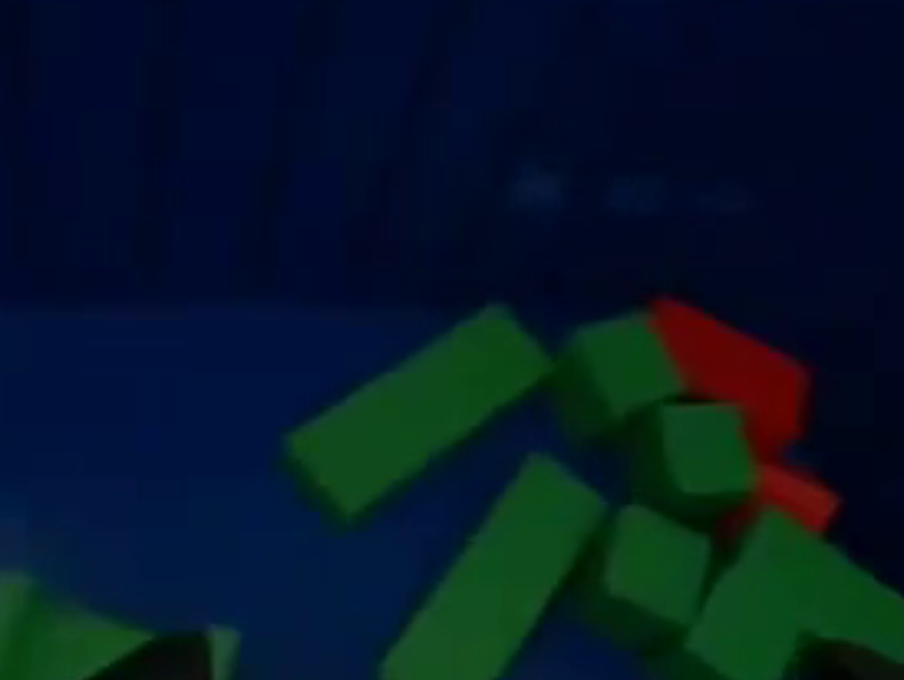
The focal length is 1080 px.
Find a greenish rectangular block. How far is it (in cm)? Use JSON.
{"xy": [645, 585], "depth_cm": 29.9}
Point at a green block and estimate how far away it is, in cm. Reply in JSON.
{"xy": [433, 404], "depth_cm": 31.5}
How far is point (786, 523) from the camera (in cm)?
31.6
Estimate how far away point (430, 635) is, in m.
0.284
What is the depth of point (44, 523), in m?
0.282
